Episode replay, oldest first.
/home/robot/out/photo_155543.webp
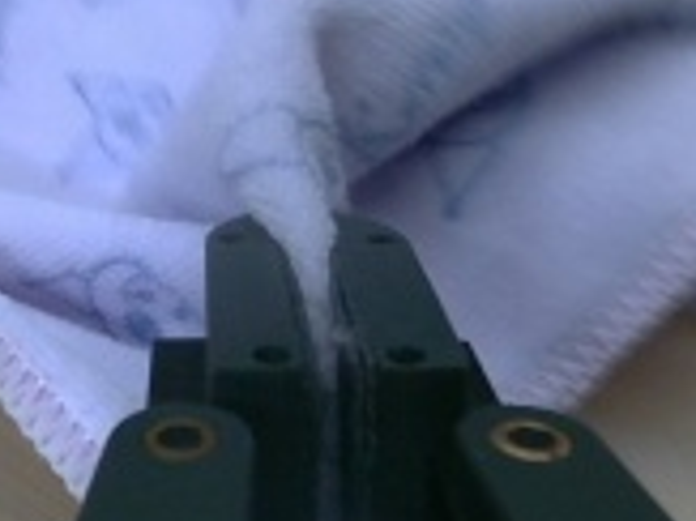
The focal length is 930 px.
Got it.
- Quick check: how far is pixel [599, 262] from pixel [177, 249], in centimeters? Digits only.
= 6.4
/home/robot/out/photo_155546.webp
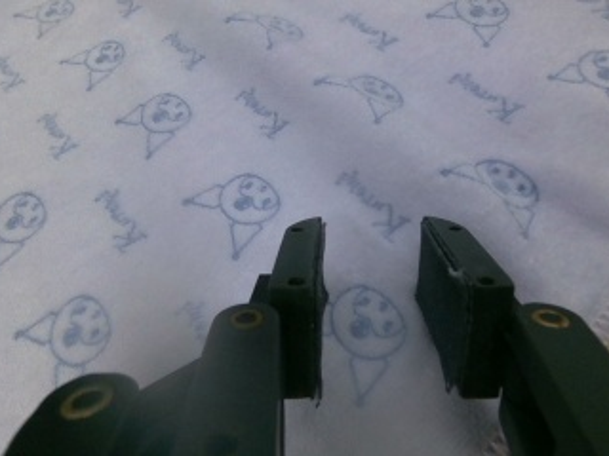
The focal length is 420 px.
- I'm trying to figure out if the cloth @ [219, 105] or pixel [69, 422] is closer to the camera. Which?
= pixel [69, 422]
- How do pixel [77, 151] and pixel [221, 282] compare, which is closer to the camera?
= pixel [221, 282]
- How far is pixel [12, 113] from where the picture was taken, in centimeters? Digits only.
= 19.1
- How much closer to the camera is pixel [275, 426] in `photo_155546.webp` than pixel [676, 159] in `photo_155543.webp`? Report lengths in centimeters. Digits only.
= 10.0
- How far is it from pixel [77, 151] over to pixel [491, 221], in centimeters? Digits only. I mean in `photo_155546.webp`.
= 15.7
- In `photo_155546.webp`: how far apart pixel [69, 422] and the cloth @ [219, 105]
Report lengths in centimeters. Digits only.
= 13.2
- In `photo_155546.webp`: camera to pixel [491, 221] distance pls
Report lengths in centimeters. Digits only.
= 10.2
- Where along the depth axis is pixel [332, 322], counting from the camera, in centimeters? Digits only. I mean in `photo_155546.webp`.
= 9.8
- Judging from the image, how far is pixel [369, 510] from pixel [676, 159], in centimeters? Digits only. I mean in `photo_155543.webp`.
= 9.0
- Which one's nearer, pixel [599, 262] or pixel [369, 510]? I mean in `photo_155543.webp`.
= pixel [369, 510]
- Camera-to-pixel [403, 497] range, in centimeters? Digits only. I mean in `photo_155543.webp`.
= 8.1
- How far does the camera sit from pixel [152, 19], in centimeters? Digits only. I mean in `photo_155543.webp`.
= 18.4
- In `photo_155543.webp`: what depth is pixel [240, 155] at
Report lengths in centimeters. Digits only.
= 13.9
